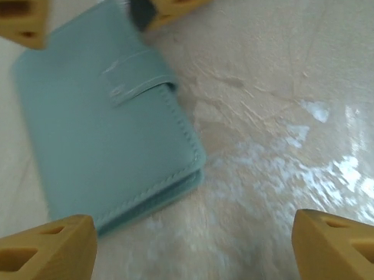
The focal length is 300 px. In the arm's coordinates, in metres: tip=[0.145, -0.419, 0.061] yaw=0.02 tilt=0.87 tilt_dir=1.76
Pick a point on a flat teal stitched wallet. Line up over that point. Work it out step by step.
Flat teal stitched wallet: at (108, 140)
Going straight down, the gripper lands at: (208, 229)
Gap right in the image ≈ -0.040 m
Gap up in the image ≈ 0.036 m
Image right, in the arm's axes = (cos(yaw), sin(yaw)) = (cos(0.02), sin(0.02)) = (1.000, 0.020)
Image up, in the arm's axes = (-sin(yaw), cos(yaw)) = (-0.020, 1.000)
Move = gap right · image right + gap up · image up = -0.040 · (1.000, 0.020) + 0.036 · (-0.020, 1.000) = (-0.041, 0.035) m
Target = tip + move = (0.145, -0.419) + (-0.041, 0.035) = (0.104, -0.384) m
Length of the move = √((-0.041)² + 0.035²) = 0.054 m
Lined up before the move (within 0.02 m)? 0.054 ≥ 0.02, so no
